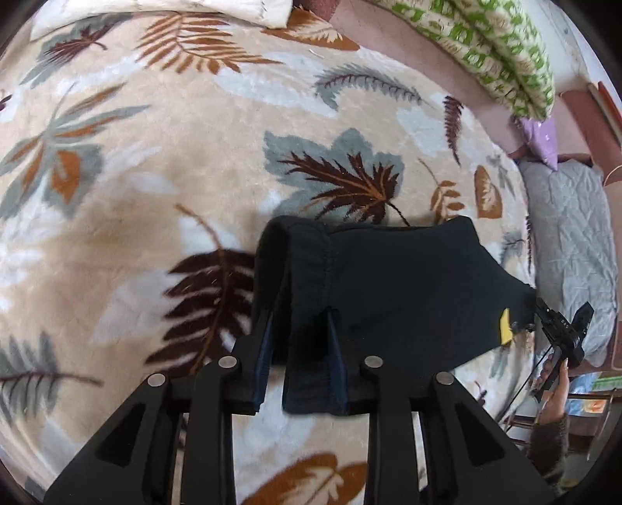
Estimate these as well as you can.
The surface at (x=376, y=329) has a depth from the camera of 166 mm.
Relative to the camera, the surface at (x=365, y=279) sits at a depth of 164 mm.
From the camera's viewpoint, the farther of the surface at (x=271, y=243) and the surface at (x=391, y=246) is the surface at (x=391, y=246).
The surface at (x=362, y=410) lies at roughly 66 mm from the camera.
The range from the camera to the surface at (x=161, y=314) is 120 mm.
